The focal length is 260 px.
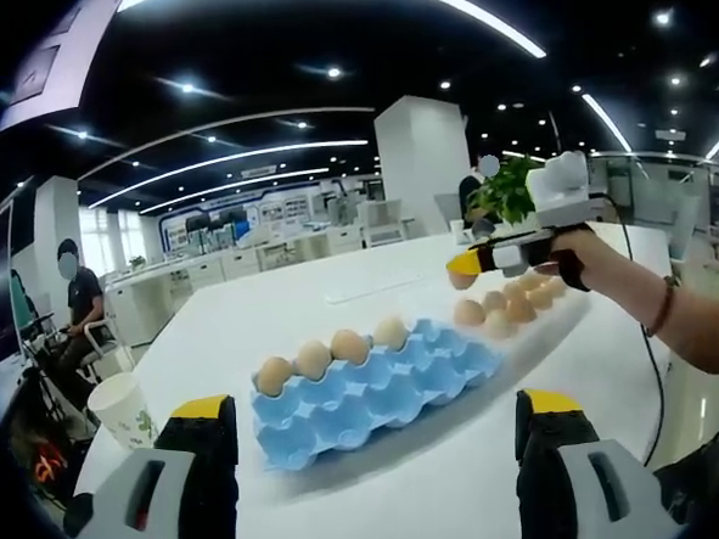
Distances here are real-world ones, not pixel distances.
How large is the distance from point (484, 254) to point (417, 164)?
3531 millimetres

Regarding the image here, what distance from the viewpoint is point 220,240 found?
5134 mm

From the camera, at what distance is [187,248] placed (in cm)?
495.5

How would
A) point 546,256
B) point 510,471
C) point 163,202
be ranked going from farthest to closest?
point 163,202 → point 546,256 → point 510,471

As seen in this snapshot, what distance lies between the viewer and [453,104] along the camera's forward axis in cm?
343.8

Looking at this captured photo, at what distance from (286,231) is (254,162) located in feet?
9.540

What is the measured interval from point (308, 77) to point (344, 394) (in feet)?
12.116

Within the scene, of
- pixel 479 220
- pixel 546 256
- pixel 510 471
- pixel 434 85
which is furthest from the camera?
pixel 434 85

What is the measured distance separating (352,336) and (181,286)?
3.982m

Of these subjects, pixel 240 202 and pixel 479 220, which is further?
pixel 240 202

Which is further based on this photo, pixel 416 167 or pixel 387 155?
pixel 387 155

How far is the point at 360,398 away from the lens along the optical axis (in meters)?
0.196

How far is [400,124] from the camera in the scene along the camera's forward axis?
345.3 cm

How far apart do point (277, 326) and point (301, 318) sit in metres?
0.050

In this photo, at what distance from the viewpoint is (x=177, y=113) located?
7.957 ft

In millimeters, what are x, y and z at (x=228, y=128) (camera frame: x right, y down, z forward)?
(-2294, -2445, 3561)

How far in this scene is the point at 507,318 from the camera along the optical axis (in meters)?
0.271

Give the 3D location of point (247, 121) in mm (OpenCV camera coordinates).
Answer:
(-1925, -2526, 3567)

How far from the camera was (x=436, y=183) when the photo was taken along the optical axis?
3.506m

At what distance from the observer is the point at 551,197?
0.644ft

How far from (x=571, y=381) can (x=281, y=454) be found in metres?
0.287

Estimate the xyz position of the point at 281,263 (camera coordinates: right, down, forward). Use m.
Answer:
(-1.706, -0.138, 5.480)

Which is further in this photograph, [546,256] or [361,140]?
[361,140]
